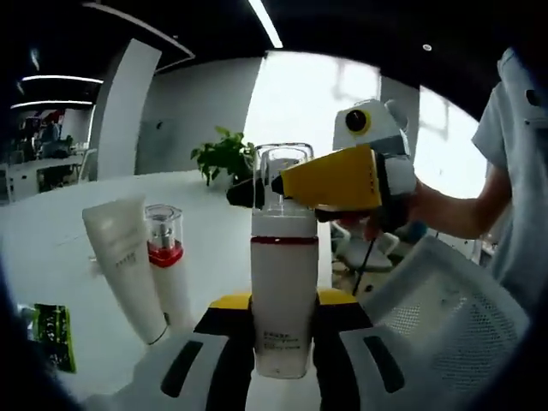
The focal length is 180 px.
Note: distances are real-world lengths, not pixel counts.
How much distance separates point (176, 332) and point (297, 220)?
22.6 centimetres

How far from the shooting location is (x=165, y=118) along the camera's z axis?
2.54 meters

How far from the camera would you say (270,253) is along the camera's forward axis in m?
0.08

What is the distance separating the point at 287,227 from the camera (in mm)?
80

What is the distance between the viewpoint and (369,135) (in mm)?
141

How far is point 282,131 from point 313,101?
61.0 cm

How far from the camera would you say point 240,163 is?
930 millimetres

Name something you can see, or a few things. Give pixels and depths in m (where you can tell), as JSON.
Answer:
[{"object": "white table", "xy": [61, 257]}, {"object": "cream squeeze tube", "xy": [127, 265], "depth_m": 0.096}, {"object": "clear cap", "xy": [295, 157]}, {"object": "green sachet", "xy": [53, 336]}]

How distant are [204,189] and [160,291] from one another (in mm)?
835

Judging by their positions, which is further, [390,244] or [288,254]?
[390,244]

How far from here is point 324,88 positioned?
2.06 m

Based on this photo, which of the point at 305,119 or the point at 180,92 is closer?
the point at 305,119

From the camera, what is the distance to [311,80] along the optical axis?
2.07m

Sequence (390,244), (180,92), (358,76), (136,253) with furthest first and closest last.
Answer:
(180,92)
(358,76)
(390,244)
(136,253)

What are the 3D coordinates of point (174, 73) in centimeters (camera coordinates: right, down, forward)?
(-199.2, -255.5, 236.9)

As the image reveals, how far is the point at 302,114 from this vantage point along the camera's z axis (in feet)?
7.23

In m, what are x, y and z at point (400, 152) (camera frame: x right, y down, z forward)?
(0.105, -0.045, 0.124)

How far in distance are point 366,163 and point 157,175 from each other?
4.306 feet
